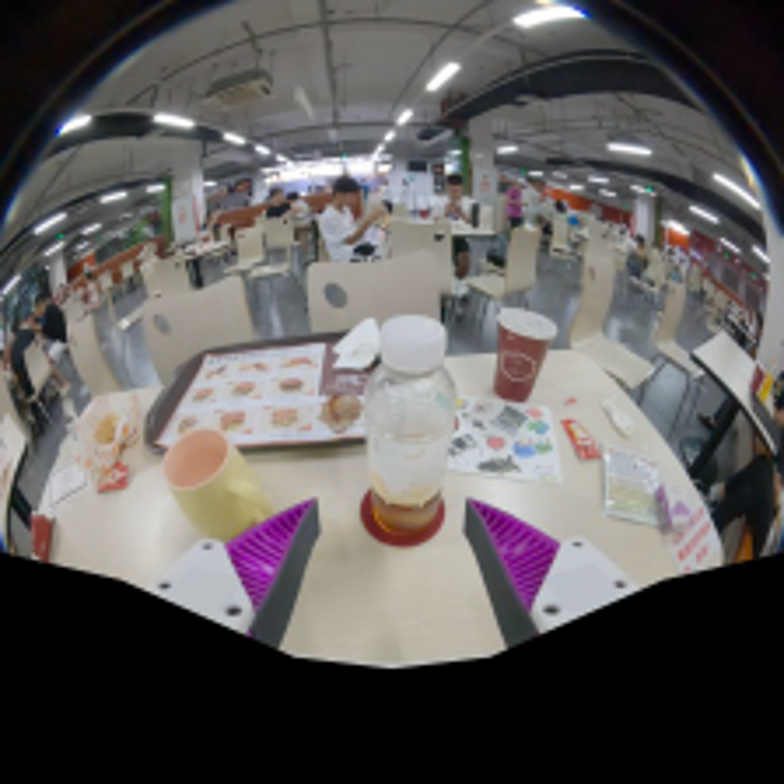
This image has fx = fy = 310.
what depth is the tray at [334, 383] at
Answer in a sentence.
The range from the camera to the tray at [334, 383] is 48.0 cm.

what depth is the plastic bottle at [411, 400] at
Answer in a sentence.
The range from the camera to the plastic bottle at [411, 400] is 18.6 cm.

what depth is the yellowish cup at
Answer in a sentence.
The range from the camera to the yellowish cup is 27.6 cm.

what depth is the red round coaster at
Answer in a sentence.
The range from the camera to the red round coaster is 29.7 cm.

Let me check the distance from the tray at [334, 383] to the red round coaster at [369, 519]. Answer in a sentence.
Measured in 3D, the distance from the tray at [334, 383] to the red round coaster at [369, 519] is 24.4 cm.

